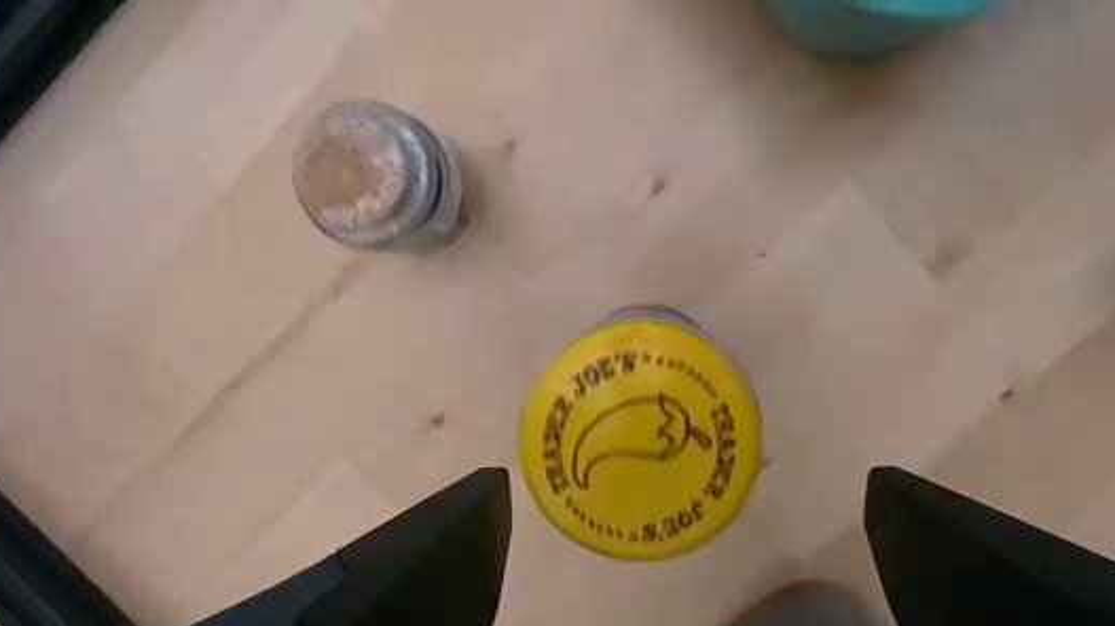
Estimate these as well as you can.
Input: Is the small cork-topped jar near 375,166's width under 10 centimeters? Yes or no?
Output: yes
